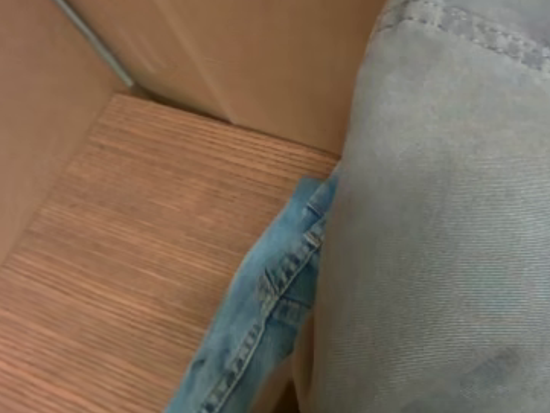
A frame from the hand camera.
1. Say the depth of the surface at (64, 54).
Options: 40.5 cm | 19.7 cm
40.5 cm
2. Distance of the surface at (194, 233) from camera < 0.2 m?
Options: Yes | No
No
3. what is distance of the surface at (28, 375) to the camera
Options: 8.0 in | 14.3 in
14.3 in
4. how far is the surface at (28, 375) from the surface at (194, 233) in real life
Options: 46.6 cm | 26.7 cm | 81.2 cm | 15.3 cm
15.3 cm
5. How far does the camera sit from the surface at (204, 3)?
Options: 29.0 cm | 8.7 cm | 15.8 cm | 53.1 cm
29.0 cm
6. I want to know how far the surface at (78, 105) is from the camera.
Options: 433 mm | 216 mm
433 mm
